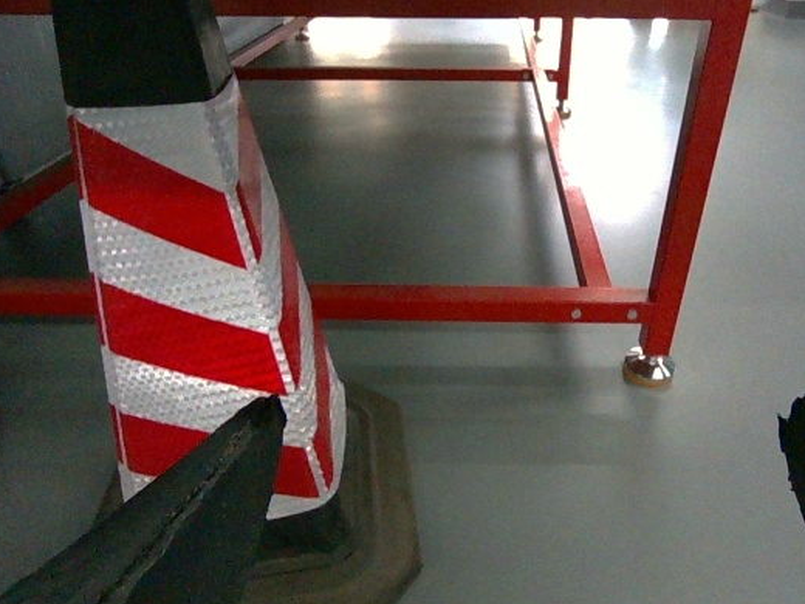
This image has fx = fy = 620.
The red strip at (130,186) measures 5.5 cm across.
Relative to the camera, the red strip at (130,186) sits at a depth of 47.6 cm.
